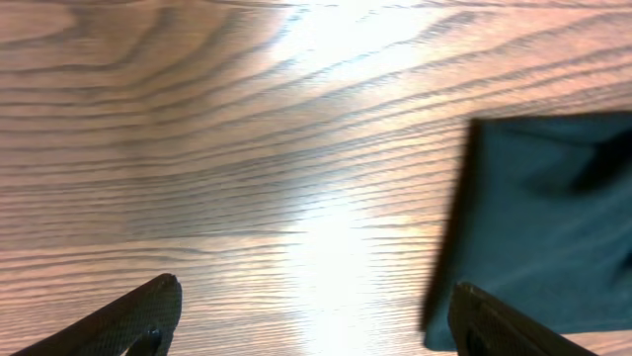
To be level with the cloth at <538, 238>, the gripper must still advance 120 millimetres.
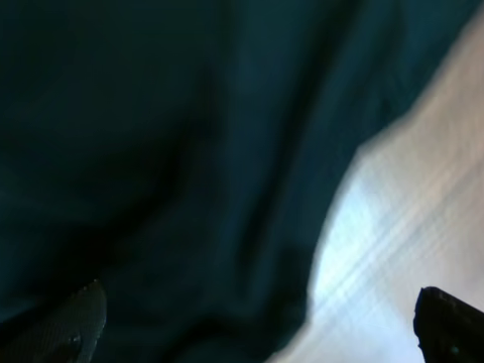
To be level with the cloth at <154, 127>, the gripper must still advance 115 millimetres.
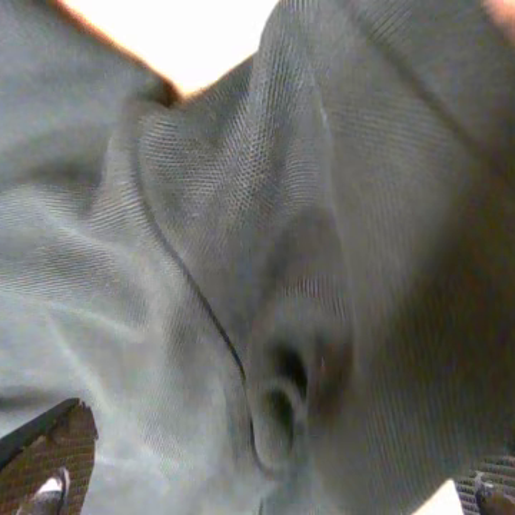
To be level with the grey garment at <40, 255>, the gripper must still advance 83 millimetres.
